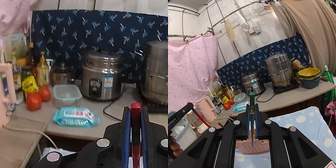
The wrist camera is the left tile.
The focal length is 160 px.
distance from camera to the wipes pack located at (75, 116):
70.6 cm
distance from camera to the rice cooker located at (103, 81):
87.5 cm
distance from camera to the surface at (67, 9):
116.5 cm
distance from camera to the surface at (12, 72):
89.5 cm
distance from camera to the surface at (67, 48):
118.8 cm
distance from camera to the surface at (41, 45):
120.1 cm
